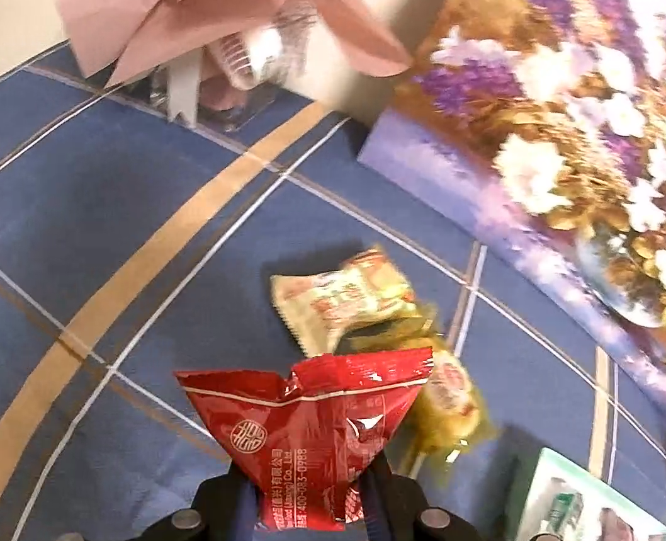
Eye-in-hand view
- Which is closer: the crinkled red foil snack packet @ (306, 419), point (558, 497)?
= crinkled red foil snack packet @ (306, 419)
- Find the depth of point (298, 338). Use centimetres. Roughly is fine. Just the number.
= 23
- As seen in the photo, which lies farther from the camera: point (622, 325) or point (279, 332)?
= point (622, 325)
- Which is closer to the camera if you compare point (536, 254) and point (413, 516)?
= point (413, 516)
